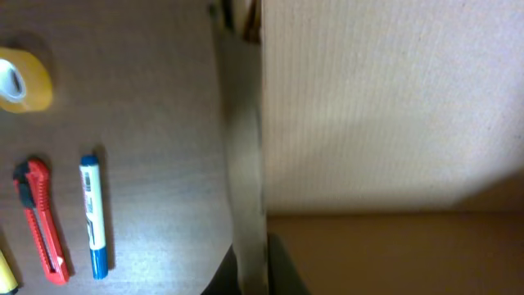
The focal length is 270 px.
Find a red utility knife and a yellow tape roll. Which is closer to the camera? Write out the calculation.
Red utility knife: at (31, 171), depth ≈ 27.0 cm
Yellow tape roll: at (26, 88), depth ≈ 24.0 cm
Compare the depths: 24.0 < 27.0
Closer to the camera: yellow tape roll
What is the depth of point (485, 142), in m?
0.179
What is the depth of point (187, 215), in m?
0.267
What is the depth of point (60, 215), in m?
0.290
